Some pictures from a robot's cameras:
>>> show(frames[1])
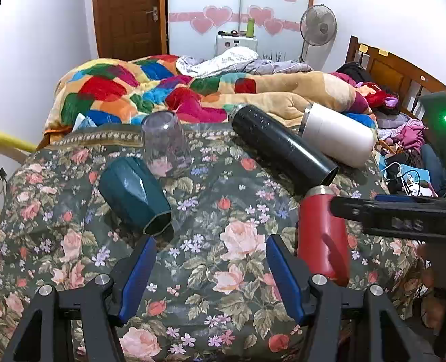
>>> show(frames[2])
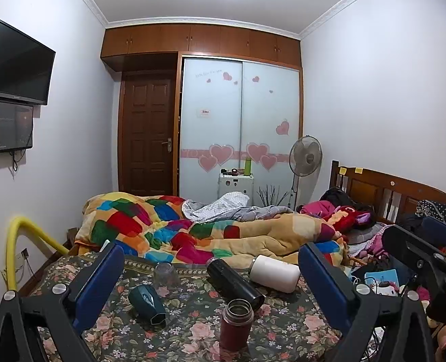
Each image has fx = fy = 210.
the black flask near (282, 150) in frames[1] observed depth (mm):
290
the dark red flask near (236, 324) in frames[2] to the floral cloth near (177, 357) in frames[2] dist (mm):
152
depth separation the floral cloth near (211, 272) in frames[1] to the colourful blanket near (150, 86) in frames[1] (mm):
559
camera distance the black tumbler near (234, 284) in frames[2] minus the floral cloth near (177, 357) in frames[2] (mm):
179
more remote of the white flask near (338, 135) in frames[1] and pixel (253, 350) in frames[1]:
white flask near (338, 135) in frames[1]
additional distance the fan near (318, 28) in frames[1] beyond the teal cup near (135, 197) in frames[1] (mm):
1073
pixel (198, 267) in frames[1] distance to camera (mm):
216
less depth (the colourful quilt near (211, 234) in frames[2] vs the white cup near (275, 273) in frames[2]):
white cup
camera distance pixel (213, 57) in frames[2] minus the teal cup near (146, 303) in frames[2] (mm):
1739
